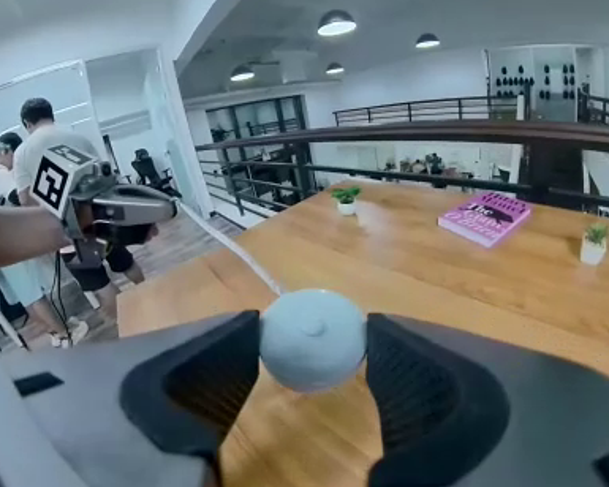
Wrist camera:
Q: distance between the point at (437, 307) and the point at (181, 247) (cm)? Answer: 291.5 centimeters
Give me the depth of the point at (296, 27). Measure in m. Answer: 4.133 meters
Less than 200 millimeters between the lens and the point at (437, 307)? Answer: No
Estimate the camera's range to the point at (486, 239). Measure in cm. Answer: 46.3 centimeters
